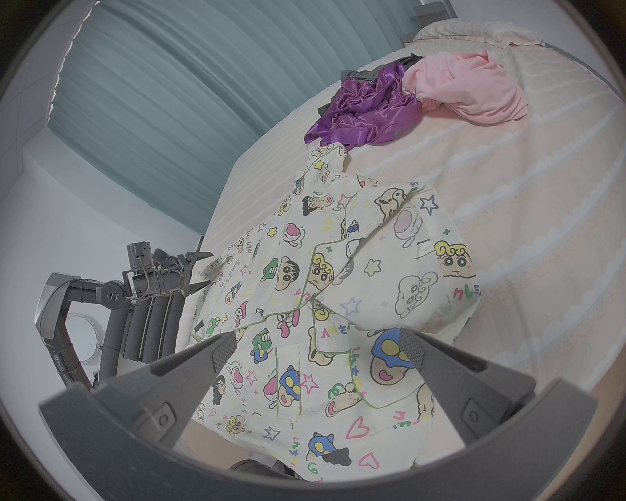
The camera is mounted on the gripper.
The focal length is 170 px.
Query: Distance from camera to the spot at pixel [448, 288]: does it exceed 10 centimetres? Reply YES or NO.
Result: YES
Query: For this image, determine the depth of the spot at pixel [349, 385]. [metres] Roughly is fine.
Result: It's about 0.13 metres away.
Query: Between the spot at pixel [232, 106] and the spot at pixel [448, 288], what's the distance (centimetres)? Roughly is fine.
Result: The distance is about 166 centimetres.
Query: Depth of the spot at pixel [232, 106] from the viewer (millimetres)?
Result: It's 1043 millimetres away.
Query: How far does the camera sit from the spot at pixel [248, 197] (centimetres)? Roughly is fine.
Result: 56 centimetres, roughly.
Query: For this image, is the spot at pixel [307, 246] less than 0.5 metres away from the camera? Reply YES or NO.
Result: YES
